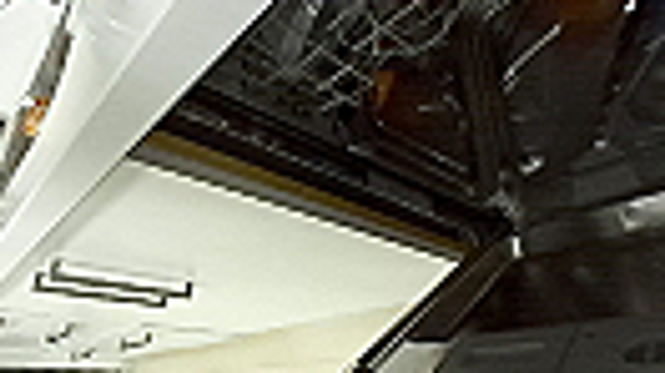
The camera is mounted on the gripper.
- Quick check: how far is point (214, 168) from point (229, 2)? Report lengths in inches.
- 10.8 in
- Quick check: how far is point (249, 68) from point (556, 7)? Report lengths in inches.
- 23.9 in
- Quick check: how far is point (466, 118) from point (249, 63)? Report lengths in inches.
- 17.6 in
- Is point (249, 68) more remote from the camera than point (466, 118)?
- no
- Point (7, 103) nearer to the lens than point (229, 2)?
- no
- Estimate the camera's range to point (556, 7). Report lengths in inches.
- 31.8 in
- In this image, is point (214, 168) over 8.9 in away from the camera?
- yes
- In this picture, how far from the camera is point (249, 63)? Report lengths in inches.
- 19.8 in
